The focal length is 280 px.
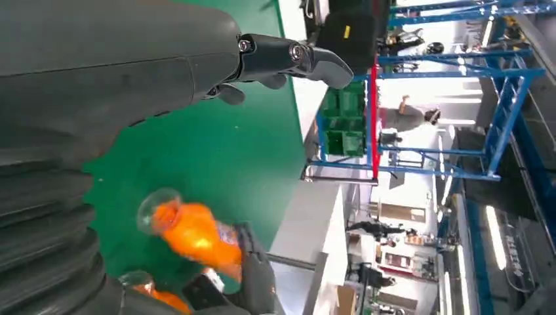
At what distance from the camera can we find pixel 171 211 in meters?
0.394

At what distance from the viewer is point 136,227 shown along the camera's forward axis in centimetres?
38.7

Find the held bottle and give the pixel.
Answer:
(197, 232)

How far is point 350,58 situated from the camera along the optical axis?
102.7cm
